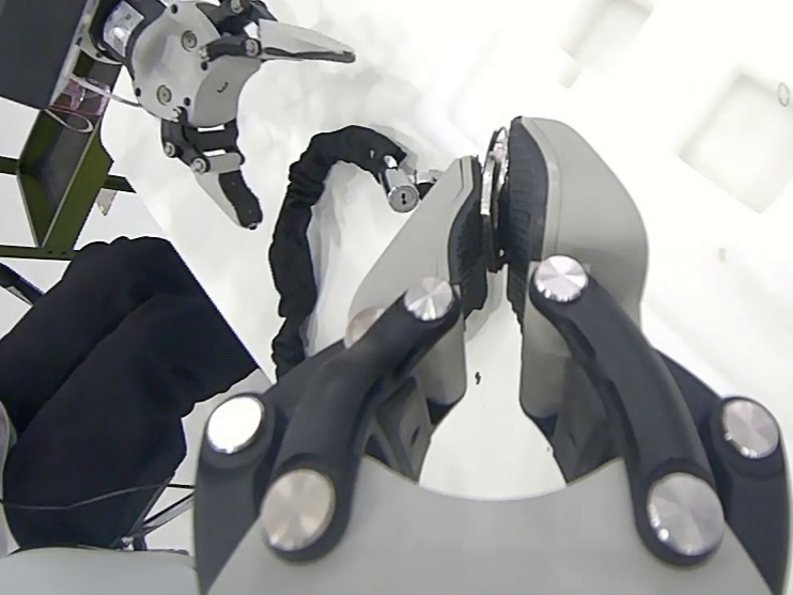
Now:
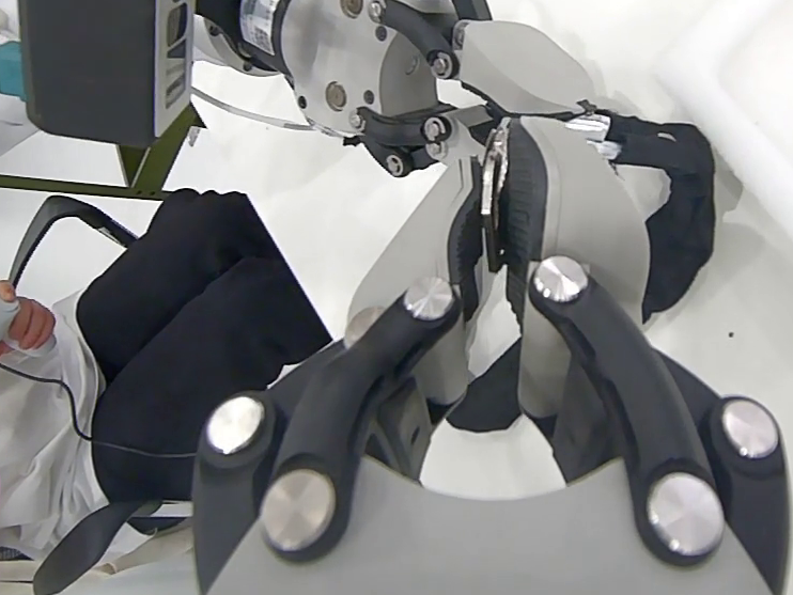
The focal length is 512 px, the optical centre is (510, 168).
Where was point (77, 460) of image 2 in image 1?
out of view
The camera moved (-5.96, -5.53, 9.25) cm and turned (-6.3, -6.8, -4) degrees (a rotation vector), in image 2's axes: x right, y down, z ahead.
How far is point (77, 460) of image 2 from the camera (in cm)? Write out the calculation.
In image 1: out of view, so can't triangulate
Estimated depth ≈ 64.7 cm
